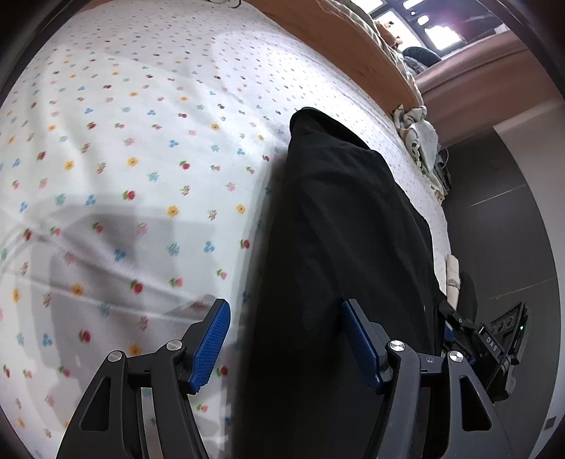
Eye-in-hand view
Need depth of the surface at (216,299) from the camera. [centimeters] 11.2 centimeters
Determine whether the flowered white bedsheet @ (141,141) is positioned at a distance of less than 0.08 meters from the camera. Nope
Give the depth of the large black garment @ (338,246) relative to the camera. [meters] 0.132 meters
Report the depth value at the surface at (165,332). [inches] 3.8 inches
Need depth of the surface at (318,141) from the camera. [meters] 0.165 meters
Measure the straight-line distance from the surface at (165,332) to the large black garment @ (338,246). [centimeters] 11.3 centimeters
